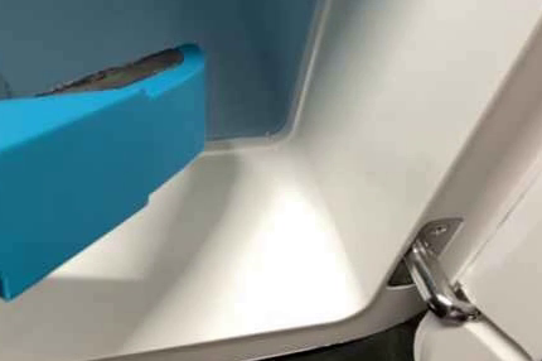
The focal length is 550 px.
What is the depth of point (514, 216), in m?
0.131
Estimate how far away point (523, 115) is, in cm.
11.8
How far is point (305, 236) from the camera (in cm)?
20.0
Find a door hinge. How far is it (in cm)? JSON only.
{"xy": [444, 298], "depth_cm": 15.2}
